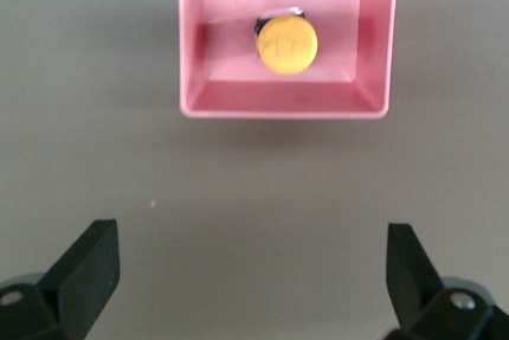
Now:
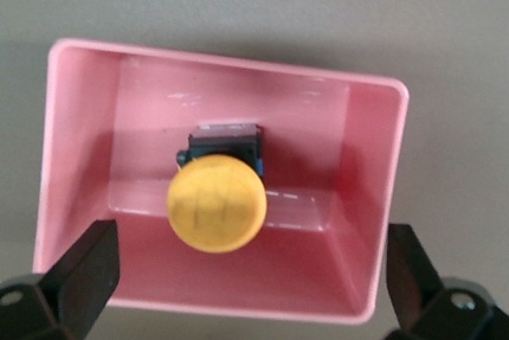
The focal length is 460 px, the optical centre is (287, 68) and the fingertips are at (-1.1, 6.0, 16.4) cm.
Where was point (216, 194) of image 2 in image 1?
[287, 37]
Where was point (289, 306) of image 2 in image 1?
[333, 110]
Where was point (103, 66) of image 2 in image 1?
out of view
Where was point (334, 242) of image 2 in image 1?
[359, 84]
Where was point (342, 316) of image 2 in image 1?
[368, 113]
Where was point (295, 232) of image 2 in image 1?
[332, 83]
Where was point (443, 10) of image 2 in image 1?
out of view
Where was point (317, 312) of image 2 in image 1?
[352, 112]
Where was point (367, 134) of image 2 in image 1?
[374, 1]
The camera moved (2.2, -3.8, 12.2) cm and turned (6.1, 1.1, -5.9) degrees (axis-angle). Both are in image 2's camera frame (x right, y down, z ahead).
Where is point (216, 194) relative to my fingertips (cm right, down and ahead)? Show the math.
Match in image 1: (287, 37)
Lens distortion: small
With the camera's turn undone = (287, 37) rotated by (-6.1, -1.1, 5.9) degrees = (279, 86)
Parallax in y = 86 - 194 = -108 px
Pixels from centre = 86 - 68 = 18 px
Depth = (focal length · move down - pixels from centre · move ahead) / parallax = (460 · (-3.8) - 18 · 12.2) / (-108) = (-1748 - 219.6) / (-108) = -1967.6 / (-108) = 18.2 cm
Right of the camera = (x - centre x) · depth / focal length = (216 - 287) · 18.2 / 460 = -2.8 cm
Down from the camera = (y - centre y) · depth / focal length = (194 - 68) · 18.2 / 460 = 5.0 cm
Offset = (right, down, depth) - fingertips = (-2.8, 5.0, 18.2) - (-1.1, 6.0, 16.4) = (-1.7, -1.0, 1.8) cm
Between the fingers? no
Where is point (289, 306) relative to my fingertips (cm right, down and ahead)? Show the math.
Match in image 1: (333, 110)
Lens distortion: small
With the camera's turn undone = (333, 110) rotated by (-6.1, -1.1, 5.9) degrees = (318, 164)
Parallax in y = 164 - 306 = -142 px
Pixels from centre = 164 - 68 = 96 px
Depth = (focal length · move down - pixels from centre · move ahead) / parallax = (460 · (-3.8) - 96 · 12.2) / (-142) = (-1748 - 1171.2) / (-142) = -2919.2 / (-142) = 20.6 cm
Right of the camera = (x - centre x) · depth / focal length = (289 - 287) · 20.6 / 460 = 0.1 cm
Down from the camera = (y - centre y) · depth / focal length = (306 - 68) · 20.6 / 460 = 10.7 cm
Offset = (right, down, depth) - fingertips = (0.1, 10.7, 20.6) - (-1.1, 6.0, 16.4) = (1.2, 4.7, 4.2) cm
Between the fingers? no
